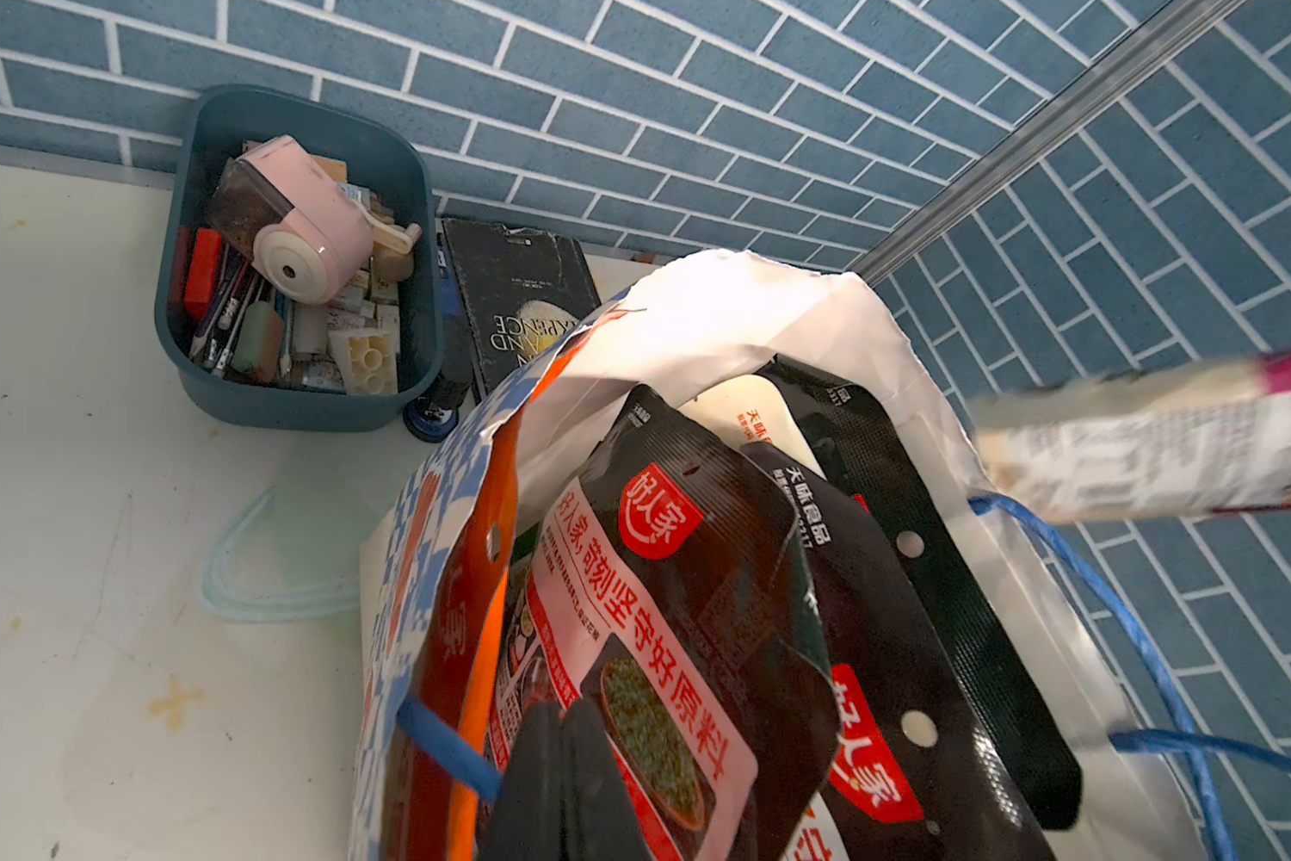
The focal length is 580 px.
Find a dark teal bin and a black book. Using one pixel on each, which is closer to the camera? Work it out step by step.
Dark teal bin: pixel (237, 113), depth ~ 42.1 cm
Black book: pixel (524, 274), depth ~ 52.6 cm
Compare the depths: 42.1 < 52.6
Closer to the camera: dark teal bin
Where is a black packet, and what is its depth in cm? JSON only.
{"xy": [823, 396], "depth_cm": 23.9}
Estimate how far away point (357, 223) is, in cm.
39.6
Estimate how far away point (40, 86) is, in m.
0.39
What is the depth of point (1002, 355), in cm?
71.4
